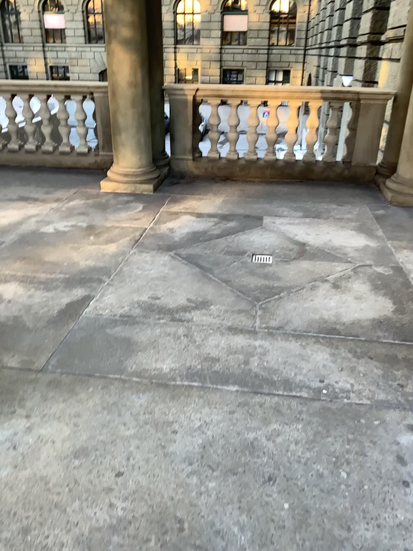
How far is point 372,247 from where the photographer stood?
3514 millimetres

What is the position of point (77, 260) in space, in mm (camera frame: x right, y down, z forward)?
(-914, -64, 3252)

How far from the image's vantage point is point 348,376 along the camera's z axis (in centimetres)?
211

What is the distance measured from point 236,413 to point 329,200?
330 cm

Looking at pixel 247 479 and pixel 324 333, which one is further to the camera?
pixel 324 333

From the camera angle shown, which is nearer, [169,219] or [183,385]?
[183,385]

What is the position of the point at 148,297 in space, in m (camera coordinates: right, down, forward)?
(-0.35, 0.17, 2.79)

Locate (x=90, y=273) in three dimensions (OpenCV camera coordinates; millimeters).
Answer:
(-775, 26, 3066)

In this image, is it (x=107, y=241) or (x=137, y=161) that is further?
(x=137, y=161)

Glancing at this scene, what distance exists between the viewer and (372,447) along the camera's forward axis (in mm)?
1721

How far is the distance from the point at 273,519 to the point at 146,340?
44.7 inches

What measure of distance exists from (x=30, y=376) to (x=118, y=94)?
3400 mm

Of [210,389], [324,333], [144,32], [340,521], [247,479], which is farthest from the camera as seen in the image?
[144,32]

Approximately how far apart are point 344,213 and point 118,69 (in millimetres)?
2625

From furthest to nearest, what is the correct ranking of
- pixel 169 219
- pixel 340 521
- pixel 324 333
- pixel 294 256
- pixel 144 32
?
1. pixel 144 32
2. pixel 169 219
3. pixel 294 256
4. pixel 324 333
5. pixel 340 521

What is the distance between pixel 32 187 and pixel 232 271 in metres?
2.84

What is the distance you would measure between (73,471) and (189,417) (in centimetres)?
49

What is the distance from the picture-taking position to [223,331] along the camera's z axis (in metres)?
2.44

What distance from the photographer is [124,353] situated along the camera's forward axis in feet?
7.42

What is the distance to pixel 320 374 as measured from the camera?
212 centimetres

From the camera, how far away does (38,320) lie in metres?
2.51

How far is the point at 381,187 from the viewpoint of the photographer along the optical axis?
4.74 meters

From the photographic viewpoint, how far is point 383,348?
2.31 m
